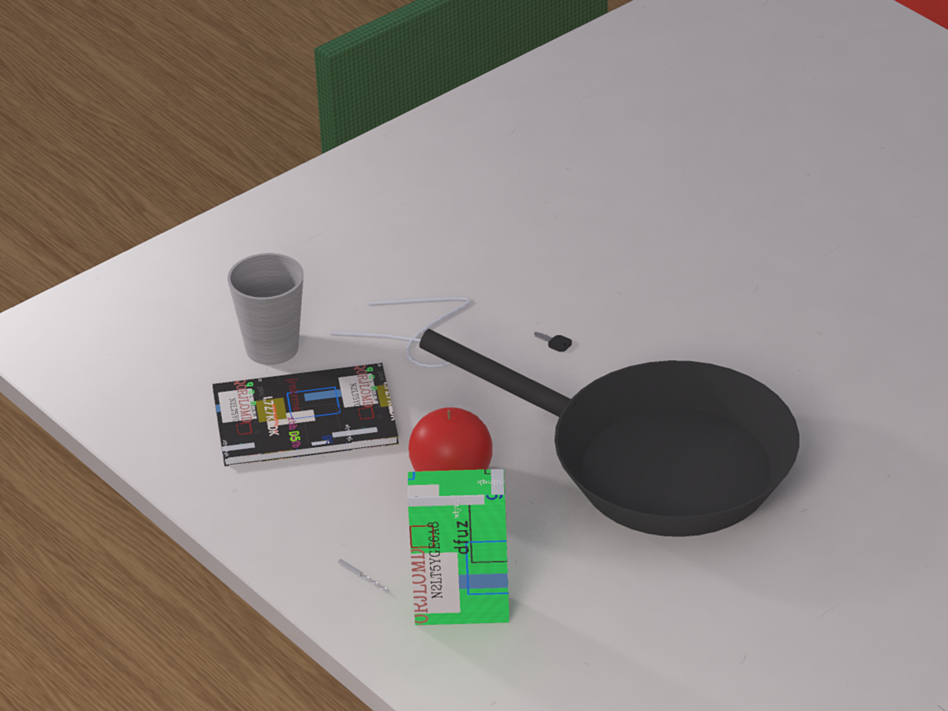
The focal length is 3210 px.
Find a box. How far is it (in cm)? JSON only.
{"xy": [458, 547], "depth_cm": 294.9}
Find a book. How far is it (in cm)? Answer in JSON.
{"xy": [304, 414], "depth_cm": 324.2}
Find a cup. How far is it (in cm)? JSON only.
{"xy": [268, 305], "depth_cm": 326.1}
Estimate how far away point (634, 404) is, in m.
3.23
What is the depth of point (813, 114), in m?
3.65
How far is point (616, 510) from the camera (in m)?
3.07
